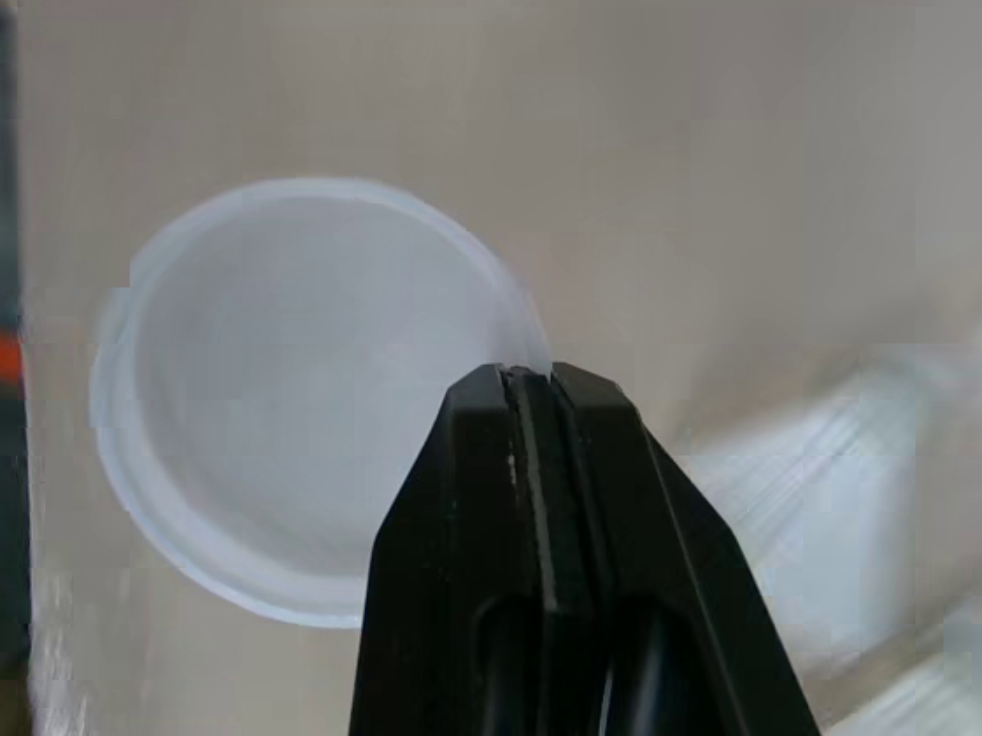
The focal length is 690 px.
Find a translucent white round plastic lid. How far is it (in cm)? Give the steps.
Pixel: (265, 405)
Edges: (164, 555), (422, 203)
Span in pixels = sqrt((422 - 164)**2 + (555 - 203)**2) = 436 px
Real span ~ 6.5 cm
Distance from the camera = focal length * real span / span in pixels = 690 * 6.5 / 436 = 10.3 cm
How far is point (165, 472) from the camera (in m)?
0.10
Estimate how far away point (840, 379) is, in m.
0.20
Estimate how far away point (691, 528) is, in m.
0.06
